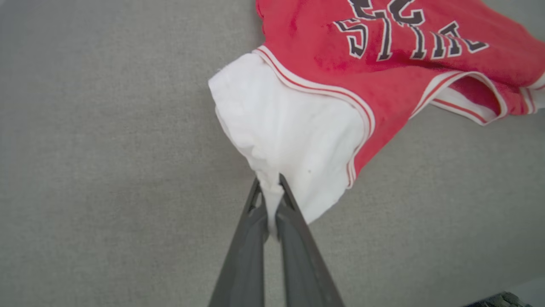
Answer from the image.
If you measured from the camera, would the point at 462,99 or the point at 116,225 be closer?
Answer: The point at 116,225.
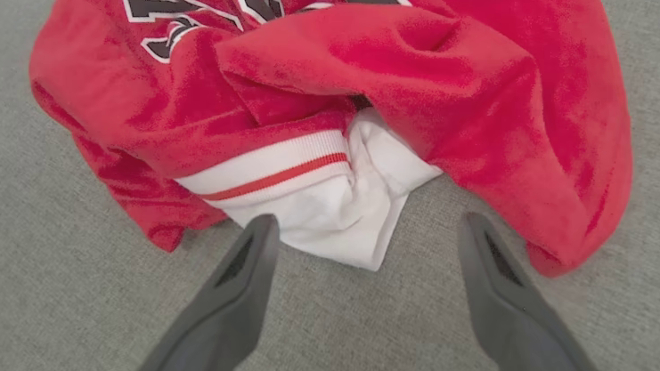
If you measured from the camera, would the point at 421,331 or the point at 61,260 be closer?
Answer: The point at 421,331.
